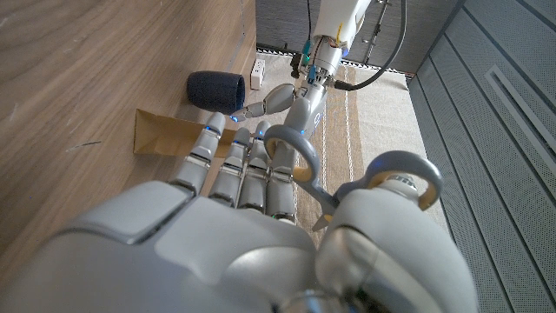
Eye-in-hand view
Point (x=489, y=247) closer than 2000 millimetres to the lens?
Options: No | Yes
Yes

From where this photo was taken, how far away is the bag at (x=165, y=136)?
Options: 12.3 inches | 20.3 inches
12.3 inches

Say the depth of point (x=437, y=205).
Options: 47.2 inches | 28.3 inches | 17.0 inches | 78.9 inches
28.3 inches

